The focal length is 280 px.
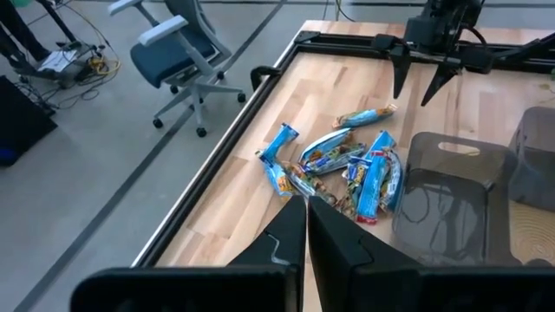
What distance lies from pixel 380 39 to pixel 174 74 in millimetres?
1382

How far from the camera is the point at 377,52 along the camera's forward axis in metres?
0.697

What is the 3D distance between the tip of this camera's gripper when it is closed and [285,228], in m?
0.034

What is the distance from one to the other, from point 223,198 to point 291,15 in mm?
2674

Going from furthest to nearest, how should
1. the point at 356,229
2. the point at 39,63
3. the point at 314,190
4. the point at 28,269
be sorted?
the point at 39,63 → the point at 28,269 → the point at 314,190 → the point at 356,229

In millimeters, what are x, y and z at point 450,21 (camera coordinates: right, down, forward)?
(252, -203, 410)

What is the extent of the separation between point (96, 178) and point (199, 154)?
2.330 feet

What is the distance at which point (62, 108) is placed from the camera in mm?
2455

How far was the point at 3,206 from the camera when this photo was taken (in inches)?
71.77

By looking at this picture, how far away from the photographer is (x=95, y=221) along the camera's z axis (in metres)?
1.619

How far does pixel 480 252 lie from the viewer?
1.271 feet

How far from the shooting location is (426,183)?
466mm

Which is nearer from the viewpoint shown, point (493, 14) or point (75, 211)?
point (75, 211)

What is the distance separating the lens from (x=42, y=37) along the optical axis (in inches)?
131.26

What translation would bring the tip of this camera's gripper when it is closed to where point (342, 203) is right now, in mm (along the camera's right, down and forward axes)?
(91, 53, 346)

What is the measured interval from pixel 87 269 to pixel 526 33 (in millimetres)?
1961

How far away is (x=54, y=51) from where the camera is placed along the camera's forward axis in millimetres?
2948

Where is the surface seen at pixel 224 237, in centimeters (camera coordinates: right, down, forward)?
(-9.4, 13.3, 47.2)

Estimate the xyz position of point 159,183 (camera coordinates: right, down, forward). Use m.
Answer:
(-0.733, 0.151, 1.713)

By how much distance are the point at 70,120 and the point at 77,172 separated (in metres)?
0.680

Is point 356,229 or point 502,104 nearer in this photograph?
point 356,229

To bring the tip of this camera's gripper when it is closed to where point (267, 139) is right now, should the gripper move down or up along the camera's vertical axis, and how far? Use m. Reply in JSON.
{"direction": "up", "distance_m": 0.059}

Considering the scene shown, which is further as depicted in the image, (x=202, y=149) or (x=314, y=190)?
(x=202, y=149)

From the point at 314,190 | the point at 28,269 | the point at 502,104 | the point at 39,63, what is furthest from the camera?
the point at 39,63

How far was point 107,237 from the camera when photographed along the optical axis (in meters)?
1.530

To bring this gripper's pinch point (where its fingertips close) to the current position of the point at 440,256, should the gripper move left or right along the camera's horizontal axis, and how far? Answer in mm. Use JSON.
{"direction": "right", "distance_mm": 215}

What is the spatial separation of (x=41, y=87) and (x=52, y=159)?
1220mm
